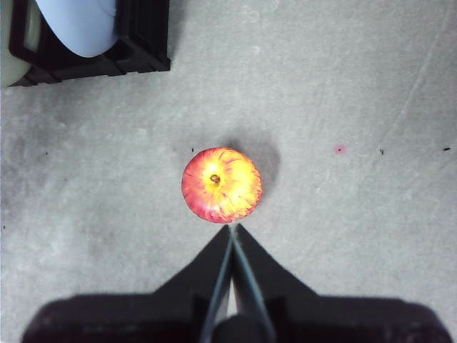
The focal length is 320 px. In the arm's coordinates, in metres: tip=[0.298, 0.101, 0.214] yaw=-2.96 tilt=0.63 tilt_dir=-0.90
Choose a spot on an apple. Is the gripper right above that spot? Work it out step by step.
Apple: pixel (221, 184)
Spot straight below the gripper: (297, 230)
Gap right in the picture ~ -0.059 m
Gap up in the picture ~ 0.039 m
Picture right, in the arm's axes = (cos(yaw), sin(yaw)) = (cos(-2.96), sin(-2.96)) = (-0.984, -0.181)
Picture up, in the arm's axes = (-sin(yaw), cos(yaw)) = (0.181, -0.984)
Move = gap right * picture right + gap up * picture up = -0.059 * (-0.984, -0.181) + 0.039 * (0.181, -0.984) = (0.065, -0.028) m
New position = tip + move = (0.298, 0.101) + (0.065, -0.028) = (0.363, 0.073) m
Length of the move = sqrt(0.065**2 + (-0.028)**2) = 0.071 m
Lined up (within 0.02 m)? 0.071 >= 0.02, so no
